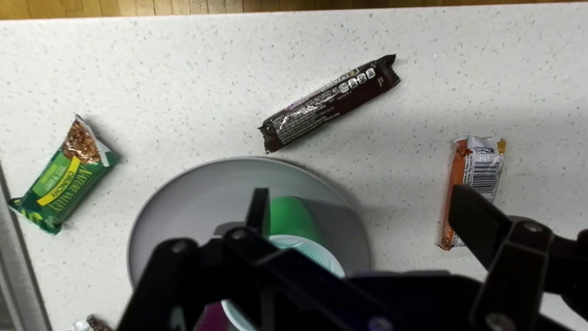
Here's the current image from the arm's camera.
<question>Check whether the distance from the camera to the spot at pixel (26, 38) exceeds 7 inches.</question>
<answer>Yep</answer>
<question>Depth ordering question: the green cup at pixel (291, 215) in front of the spot at pixel (534, 159) relative to the camera?</question>
<answer>Yep</answer>
<question>What depth does the camera see the spot at pixel (540, 205) at?</question>
<answer>13.9 inches</answer>
<question>Say the depth of the spot at pixel (146, 228).</question>
<answer>13.9 inches</answer>
